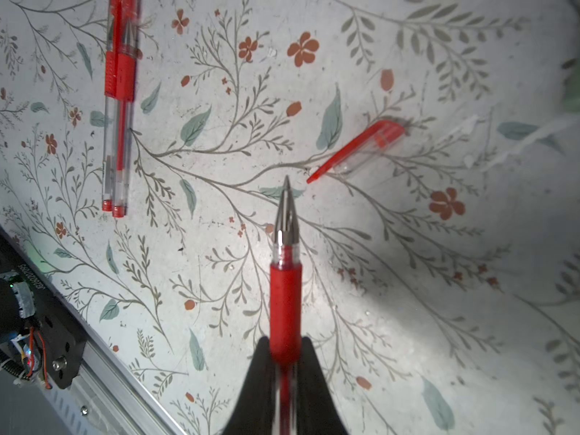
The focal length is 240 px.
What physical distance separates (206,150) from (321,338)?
0.434 feet

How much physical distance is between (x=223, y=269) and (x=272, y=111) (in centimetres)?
10.0

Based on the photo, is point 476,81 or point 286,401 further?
point 476,81

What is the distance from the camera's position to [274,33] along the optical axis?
138 mm

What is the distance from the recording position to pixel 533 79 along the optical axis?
3.91 inches

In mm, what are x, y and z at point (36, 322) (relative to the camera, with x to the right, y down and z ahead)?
(-264, 102, 253)

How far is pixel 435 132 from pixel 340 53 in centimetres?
6.1

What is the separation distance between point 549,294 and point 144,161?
0.246m

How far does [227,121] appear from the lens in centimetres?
15.5

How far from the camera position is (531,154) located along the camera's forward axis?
0.334 ft

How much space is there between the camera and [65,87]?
0.700 ft

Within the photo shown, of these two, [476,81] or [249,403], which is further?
[476,81]

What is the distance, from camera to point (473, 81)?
106 millimetres

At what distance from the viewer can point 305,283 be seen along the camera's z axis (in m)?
0.145

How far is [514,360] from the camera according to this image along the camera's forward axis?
0.111m

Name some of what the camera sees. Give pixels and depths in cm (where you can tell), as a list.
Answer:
- clear red-banded pen [285,286]
- loose red cap [358,151]: 12.5 cm

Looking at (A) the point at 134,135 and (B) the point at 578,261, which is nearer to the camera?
(B) the point at 578,261

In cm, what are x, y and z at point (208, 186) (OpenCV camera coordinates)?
(-5.6, -2.0, 16.5)
